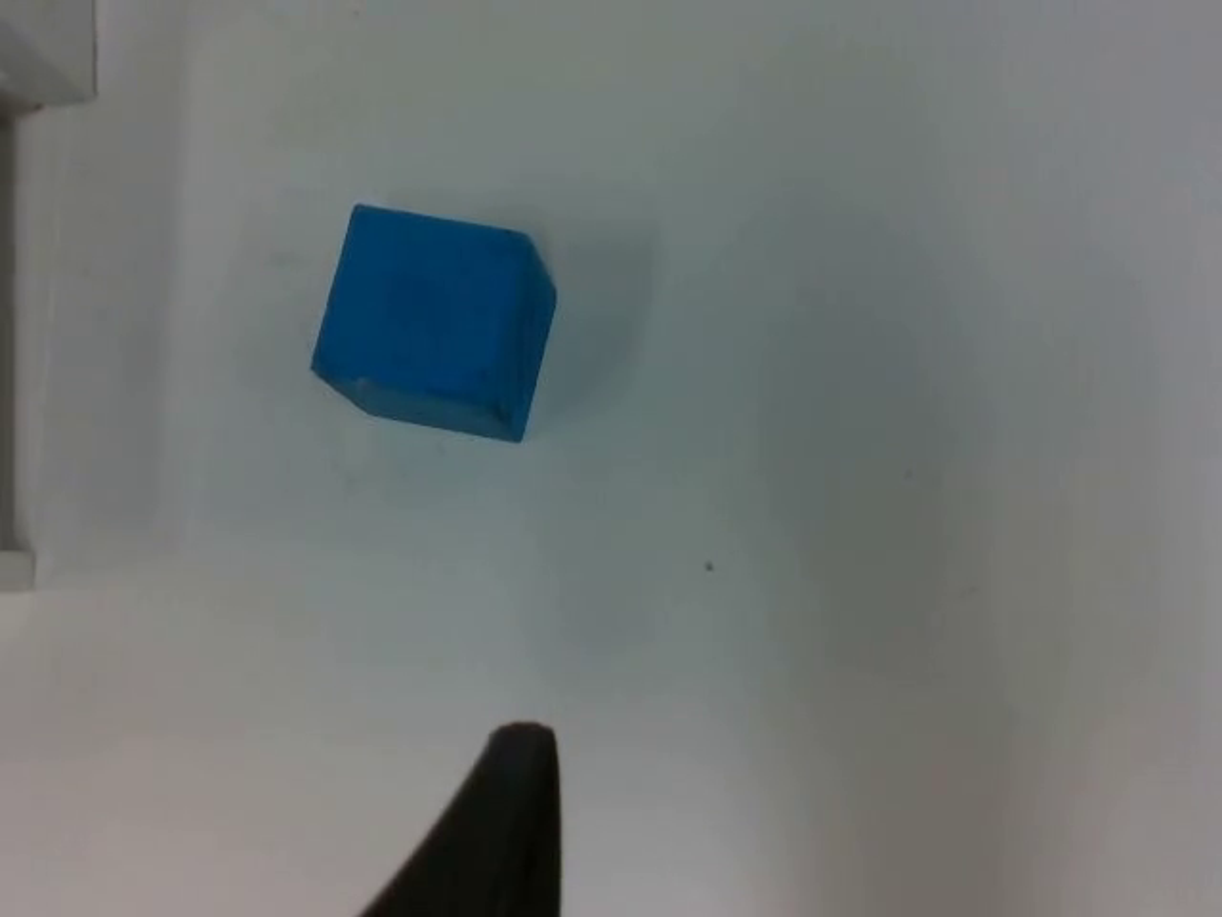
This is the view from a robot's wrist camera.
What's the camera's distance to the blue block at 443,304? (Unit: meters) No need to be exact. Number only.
0.31
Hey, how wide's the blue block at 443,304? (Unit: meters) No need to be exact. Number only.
0.07
